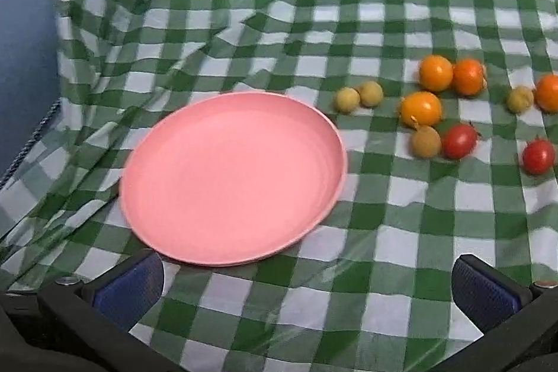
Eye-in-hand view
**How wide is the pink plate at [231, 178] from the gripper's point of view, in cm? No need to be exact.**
Close to 19 cm.

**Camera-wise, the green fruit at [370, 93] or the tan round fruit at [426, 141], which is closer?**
The tan round fruit is in front.

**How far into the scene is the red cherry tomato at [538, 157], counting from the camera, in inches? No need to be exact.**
The camera is 14 in from the red cherry tomato at [538, 157].

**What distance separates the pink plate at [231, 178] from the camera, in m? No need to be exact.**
It's about 0.39 m away.

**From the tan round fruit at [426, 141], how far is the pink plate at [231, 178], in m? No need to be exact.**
About 0.17 m apart.

